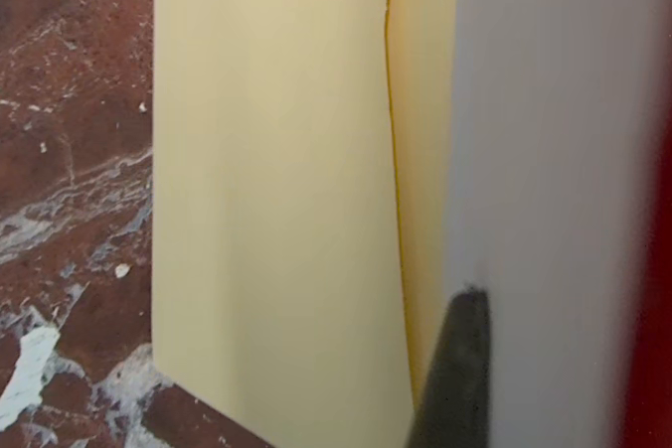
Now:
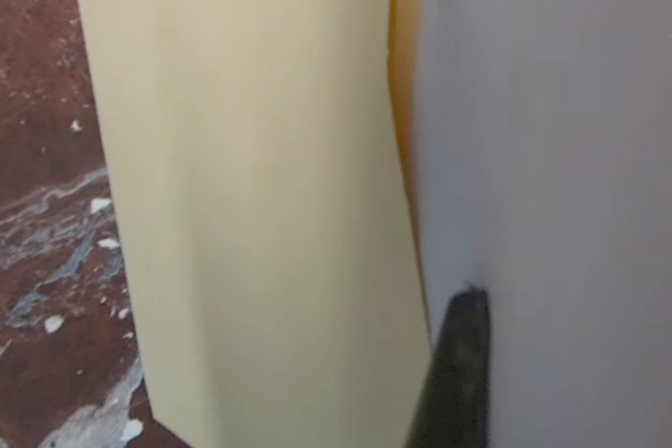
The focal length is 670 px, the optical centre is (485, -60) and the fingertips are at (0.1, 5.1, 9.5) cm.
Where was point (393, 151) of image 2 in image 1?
[388, 139]
